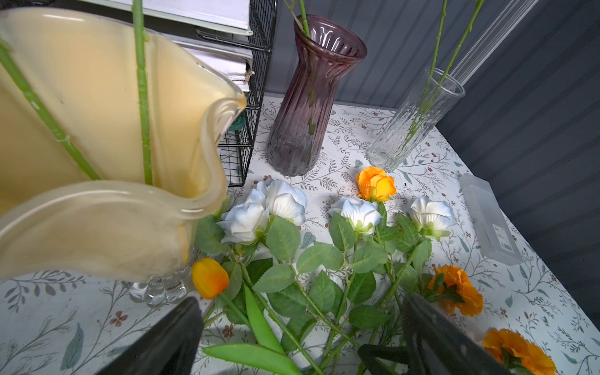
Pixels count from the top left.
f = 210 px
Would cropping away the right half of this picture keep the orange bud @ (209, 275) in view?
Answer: yes
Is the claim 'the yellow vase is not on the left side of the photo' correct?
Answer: no
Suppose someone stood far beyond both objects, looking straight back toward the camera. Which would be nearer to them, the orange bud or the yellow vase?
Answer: the orange bud
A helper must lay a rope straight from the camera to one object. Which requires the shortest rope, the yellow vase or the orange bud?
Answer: the yellow vase
